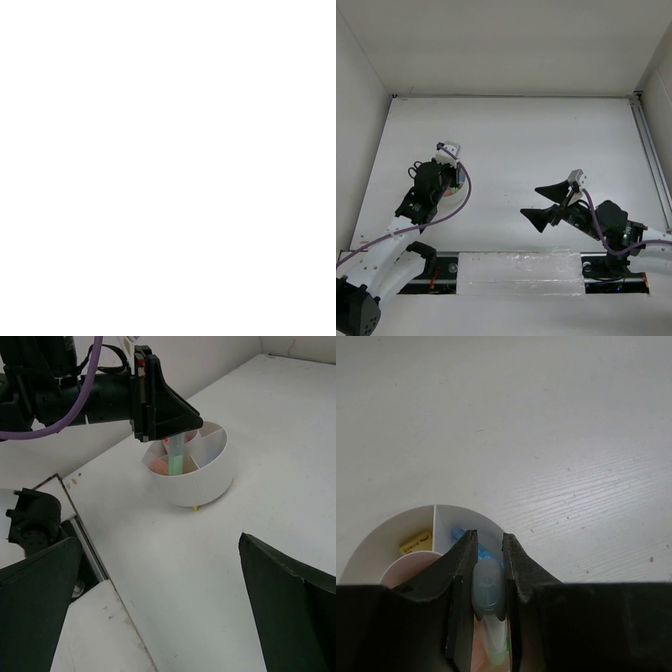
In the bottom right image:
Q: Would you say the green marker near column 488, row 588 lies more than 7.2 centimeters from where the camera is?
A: Yes.
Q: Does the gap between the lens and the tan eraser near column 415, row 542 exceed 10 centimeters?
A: Yes.
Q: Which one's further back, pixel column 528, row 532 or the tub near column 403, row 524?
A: pixel column 528, row 532
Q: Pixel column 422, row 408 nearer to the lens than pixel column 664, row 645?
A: No.
